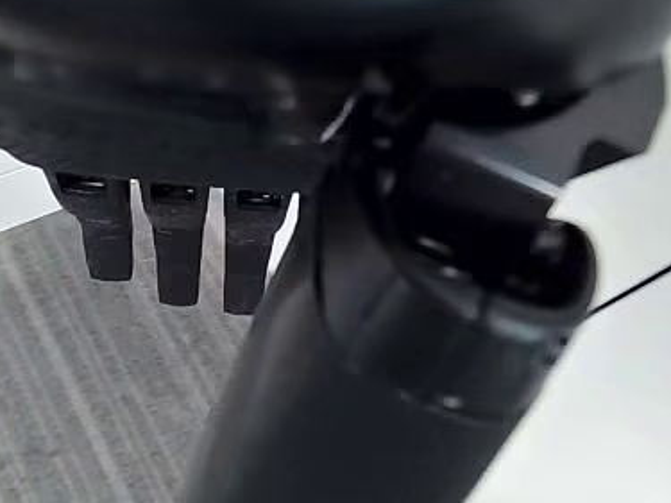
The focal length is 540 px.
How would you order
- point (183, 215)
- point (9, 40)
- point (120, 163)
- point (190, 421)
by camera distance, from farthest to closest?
point (190, 421) → point (183, 215) → point (120, 163) → point (9, 40)

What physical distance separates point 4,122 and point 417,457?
59 millimetres

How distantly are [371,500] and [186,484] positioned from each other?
27 millimetres

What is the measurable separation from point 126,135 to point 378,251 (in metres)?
0.03

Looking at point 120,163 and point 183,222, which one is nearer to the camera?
point 120,163

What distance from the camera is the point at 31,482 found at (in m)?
0.51

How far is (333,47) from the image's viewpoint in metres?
0.05

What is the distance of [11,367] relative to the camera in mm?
547

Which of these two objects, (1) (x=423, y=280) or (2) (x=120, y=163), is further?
(2) (x=120, y=163)

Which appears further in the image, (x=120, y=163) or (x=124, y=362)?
(x=124, y=362)

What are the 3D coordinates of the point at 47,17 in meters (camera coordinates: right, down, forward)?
(-0.025, -0.021, 0.047)

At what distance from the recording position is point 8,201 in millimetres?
581

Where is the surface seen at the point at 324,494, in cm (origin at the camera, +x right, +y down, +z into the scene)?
(-0.1, 2.8, 5.9)

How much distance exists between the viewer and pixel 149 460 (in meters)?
0.54

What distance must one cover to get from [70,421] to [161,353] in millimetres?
121

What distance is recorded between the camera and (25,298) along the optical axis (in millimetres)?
579

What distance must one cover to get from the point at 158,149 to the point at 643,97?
5.8cm

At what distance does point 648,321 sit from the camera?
11.05 inches

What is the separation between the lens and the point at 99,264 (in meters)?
0.13

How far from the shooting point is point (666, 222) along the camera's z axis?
0.813 ft

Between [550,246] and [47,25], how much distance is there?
5.3cm

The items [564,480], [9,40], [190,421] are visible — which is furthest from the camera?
[190,421]

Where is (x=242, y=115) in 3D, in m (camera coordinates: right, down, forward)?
(-0.010, -0.014, 0.058)
